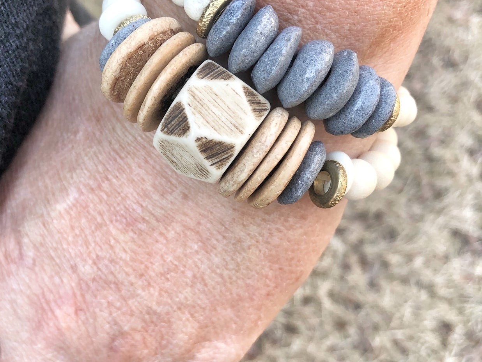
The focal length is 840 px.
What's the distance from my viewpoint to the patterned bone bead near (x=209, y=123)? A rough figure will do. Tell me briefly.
Maybe 6 inches.

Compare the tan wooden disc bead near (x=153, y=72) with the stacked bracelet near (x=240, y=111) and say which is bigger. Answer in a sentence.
The stacked bracelet is bigger.

